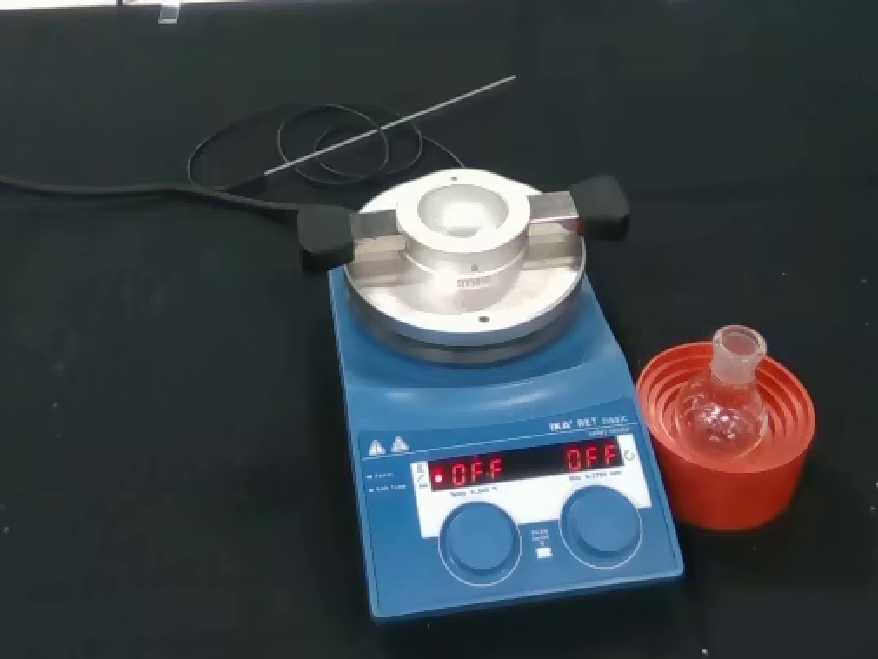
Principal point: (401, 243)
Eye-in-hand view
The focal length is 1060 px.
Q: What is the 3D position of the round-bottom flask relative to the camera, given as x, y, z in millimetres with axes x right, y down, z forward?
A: (173, 89, 574)
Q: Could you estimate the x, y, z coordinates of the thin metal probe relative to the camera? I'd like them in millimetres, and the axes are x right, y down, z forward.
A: (33, -116, 899)
